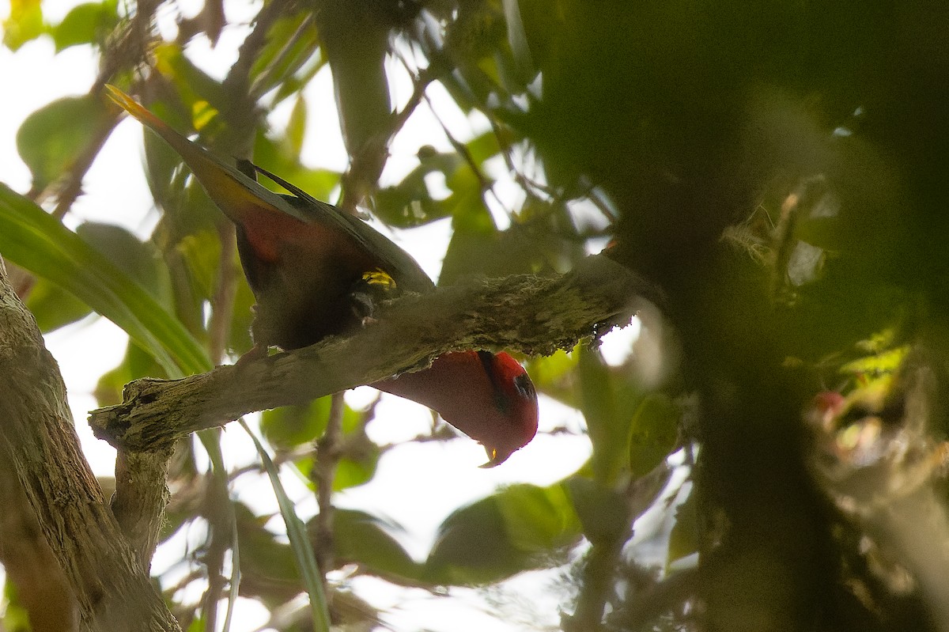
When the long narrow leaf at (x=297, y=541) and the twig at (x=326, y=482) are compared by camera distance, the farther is the twig.
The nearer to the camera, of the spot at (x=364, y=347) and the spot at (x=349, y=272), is the spot at (x=364, y=347).
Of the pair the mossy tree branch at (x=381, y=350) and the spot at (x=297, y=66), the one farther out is the mossy tree branch at (x=381, y=350).
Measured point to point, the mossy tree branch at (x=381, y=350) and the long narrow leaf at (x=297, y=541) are 101 mm apart.
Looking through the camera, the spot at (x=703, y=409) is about 212 mm away.
